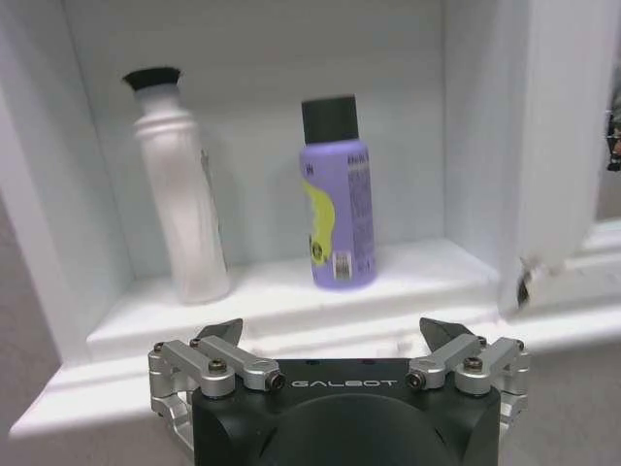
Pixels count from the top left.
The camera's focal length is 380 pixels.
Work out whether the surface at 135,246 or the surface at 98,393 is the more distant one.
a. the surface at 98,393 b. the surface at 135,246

b. the surface at 135,246

